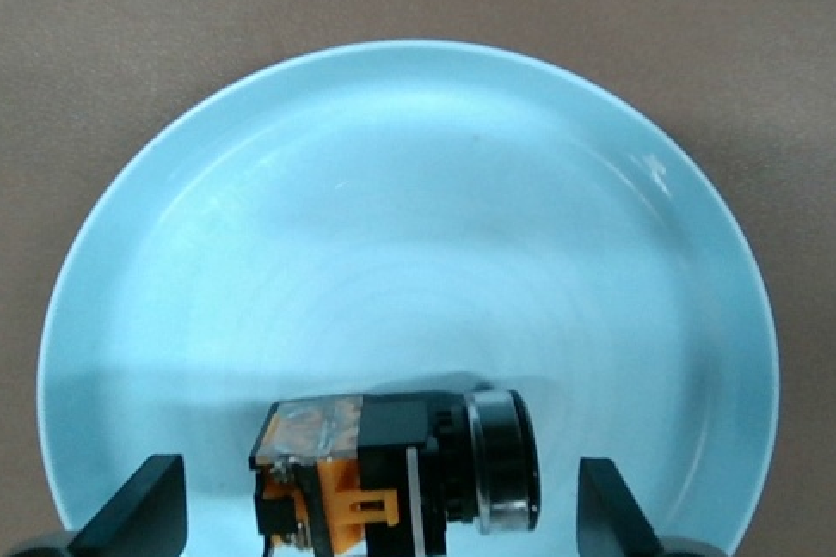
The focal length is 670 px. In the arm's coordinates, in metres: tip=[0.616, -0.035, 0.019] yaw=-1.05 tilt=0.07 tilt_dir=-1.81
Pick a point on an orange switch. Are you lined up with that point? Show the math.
Orange switch: pixel (393, 475)
Where the gripper would land: (381, 494)
Offset right in the image ≈ 0.003 m
Offset up in the image ≈ 0.011 m
Image right, in the arm's axes = (cos(yaw), sin(yaw)) = (cos(-1.05), sin(-1.05)) = (0.498, -0.867)
Image up, in the arm's axes = (-sin(yaw), cos(yaw)) = (0.867, 0.498)
Move = offset right × image right + offset up × image up = 0.003 × (0.498, -0.867) + 0.011 × (0.867, 0.498) = (0.011, 0.003) m
Goal = tip + move = (0.616, -0.035) + (0.011, 0.003) = (0.627, -0.032) m
Distance to move = √(0.011² + 0.003²) = 0.011 m
Lined up (within 0.02 m)? 0.011 < 0.02, so yes
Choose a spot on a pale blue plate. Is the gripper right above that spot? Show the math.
Pale blue plate: pixel (384, 167)
Where the gripper would land: (381, 494)
Offset right in the image ≈ 0.003 m
Offset up in the image ≈ 0.080 m
Image right, in the arm's axes = (cos(yaw), sin(yaw)) = (cos(-1.05), sin(-1.05)) = (0.498, -0.867)
Image up, in the arm's axes = (-sin(yaw), cos(yaw)) = (0.867, 0.498)
Move = offset right × image right + offset up × image up = 0.003 × (0.498, -0.867) + 0.080 × (0.867, 0.498) = (0.071, 0.037) m
Goal = tip + move = (0.616, -0.035) + (0.071, 0.037) = (0.687, 0.002) m
Distance to move = √(0.071² + 0.037²) = 0.080 m
Lined up (within 0.02 m)? 0.080 ≥ 0.02, so no
